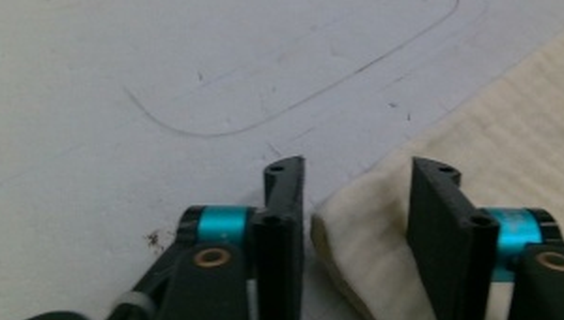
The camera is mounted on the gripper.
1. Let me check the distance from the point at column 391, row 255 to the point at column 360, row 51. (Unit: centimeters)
My estimate is 8.6 cm.
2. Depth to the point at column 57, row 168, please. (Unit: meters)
The camera is 0.120 m from the point at column 57, row 168.
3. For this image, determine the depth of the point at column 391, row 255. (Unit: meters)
Around 0.089 m.
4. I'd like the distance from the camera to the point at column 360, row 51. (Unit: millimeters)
149 mm or so.
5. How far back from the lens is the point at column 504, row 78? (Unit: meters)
Roughly 0.143 m from the viewpoint.
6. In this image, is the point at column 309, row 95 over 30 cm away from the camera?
No
